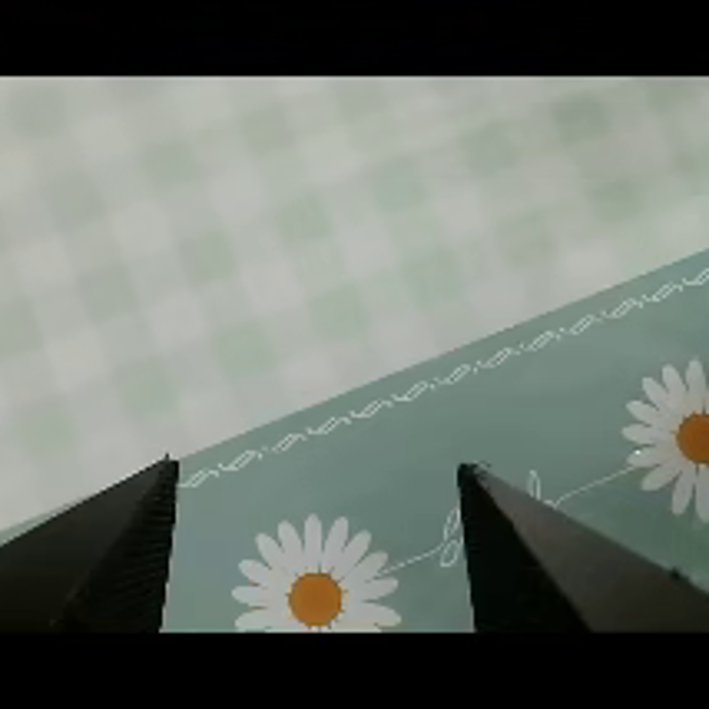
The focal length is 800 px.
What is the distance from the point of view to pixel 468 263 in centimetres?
61.2

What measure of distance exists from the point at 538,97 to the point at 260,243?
248 mm

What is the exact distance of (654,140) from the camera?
0.636 meters

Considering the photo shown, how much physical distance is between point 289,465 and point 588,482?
22.2 cm

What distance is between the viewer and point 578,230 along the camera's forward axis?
0.622 m

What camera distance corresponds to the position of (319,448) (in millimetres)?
583

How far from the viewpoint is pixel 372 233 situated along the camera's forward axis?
60.9 cm

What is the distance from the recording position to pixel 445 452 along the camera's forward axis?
1.938 ft

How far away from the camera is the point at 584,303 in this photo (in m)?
0.616

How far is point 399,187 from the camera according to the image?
24.22 inches

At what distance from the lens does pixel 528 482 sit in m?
0.592

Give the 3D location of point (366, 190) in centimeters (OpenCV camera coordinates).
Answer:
(0.9, -12.6, 61.2)

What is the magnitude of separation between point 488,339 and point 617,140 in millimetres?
191

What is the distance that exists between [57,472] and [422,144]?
1.206 ft

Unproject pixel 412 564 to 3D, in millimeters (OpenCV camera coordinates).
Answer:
(42, 153, 576)

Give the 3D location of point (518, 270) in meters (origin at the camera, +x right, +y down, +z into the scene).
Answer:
(0.125, -0.065, 0.614)

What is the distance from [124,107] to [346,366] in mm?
260

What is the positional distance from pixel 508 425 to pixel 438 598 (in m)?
0.136
